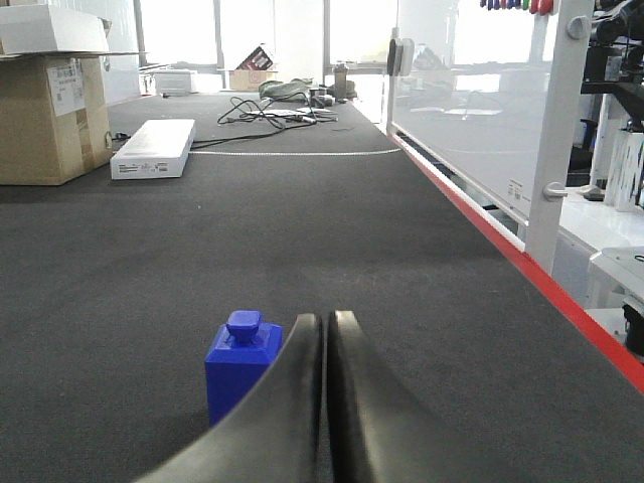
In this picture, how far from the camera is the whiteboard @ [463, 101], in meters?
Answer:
1.000 m
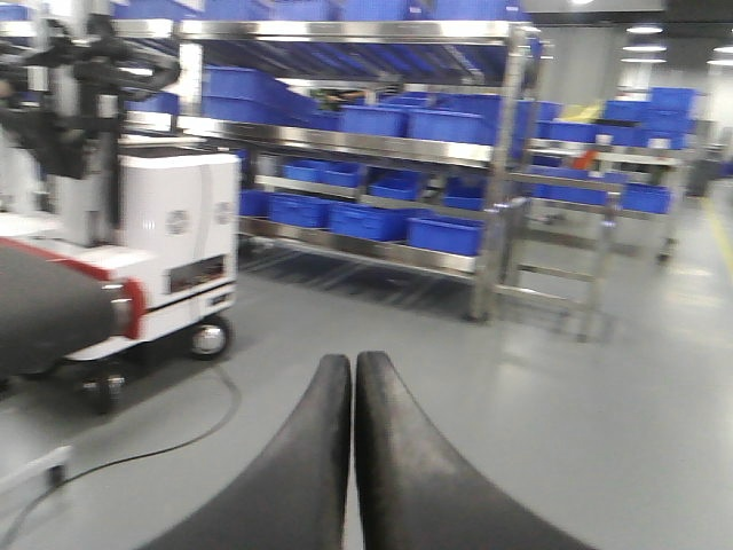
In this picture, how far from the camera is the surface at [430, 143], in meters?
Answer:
2.822 m
